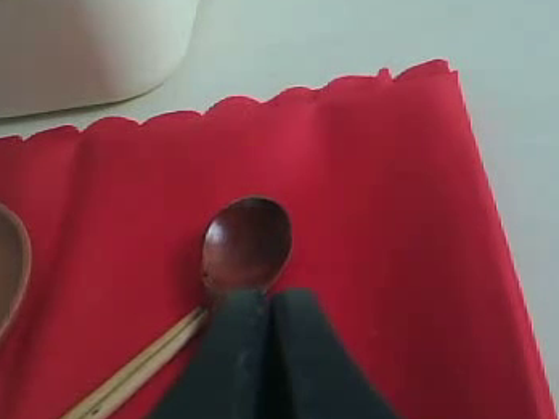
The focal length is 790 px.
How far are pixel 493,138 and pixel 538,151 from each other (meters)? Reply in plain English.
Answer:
The direct distance between pixel 493,138 and pixel 538,151 works out to 0.022m.
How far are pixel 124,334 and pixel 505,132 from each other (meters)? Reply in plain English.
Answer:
The direct distance between pixel 124,334 and pixel 505,132 works out to 0.204m.
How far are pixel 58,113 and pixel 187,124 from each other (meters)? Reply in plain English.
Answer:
The direct distance between pixel 58,113 and pixel 187,124 works out to 0.098m.
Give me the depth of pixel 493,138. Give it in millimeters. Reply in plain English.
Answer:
In this image, the depth of pixel 493,138 is roughly 387mm.
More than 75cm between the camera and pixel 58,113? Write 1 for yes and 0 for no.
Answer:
0
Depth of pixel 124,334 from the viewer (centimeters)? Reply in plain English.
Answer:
The z-distance from the camera to pixel 124,334 is 34.3cm.
